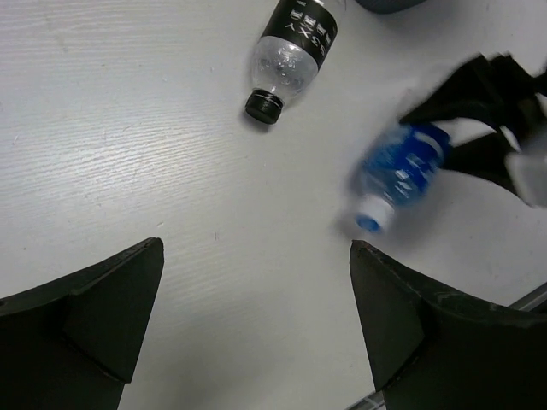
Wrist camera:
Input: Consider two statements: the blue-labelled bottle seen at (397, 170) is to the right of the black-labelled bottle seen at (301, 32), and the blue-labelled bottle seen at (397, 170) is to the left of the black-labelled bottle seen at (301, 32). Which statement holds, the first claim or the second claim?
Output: The first claim
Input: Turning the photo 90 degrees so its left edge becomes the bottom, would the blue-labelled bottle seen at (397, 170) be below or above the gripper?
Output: Above
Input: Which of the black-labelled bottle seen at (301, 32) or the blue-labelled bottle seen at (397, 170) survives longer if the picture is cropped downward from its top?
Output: The blue-labelled bottle
